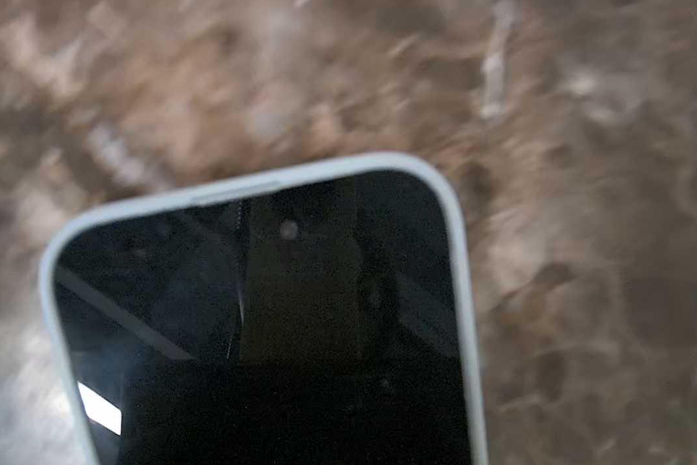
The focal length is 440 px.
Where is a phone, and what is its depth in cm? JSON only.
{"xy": [262, 309], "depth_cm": 8.7}
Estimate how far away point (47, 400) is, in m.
0.091
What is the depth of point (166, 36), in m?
0.079
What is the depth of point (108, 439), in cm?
9.1
